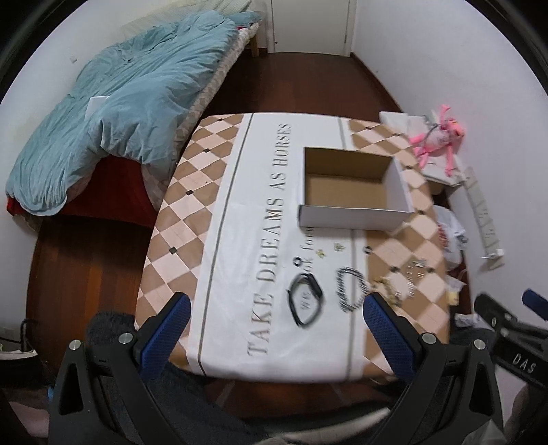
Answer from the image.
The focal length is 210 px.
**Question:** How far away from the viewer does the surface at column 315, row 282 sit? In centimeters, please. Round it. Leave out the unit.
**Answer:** 30

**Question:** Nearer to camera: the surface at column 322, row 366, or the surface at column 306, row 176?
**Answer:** surface at column 322, row 366

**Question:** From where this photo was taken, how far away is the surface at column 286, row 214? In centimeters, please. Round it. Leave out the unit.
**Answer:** 35

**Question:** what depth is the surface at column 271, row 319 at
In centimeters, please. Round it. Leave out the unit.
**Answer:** 29

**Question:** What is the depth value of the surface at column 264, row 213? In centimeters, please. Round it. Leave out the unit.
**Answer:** 36

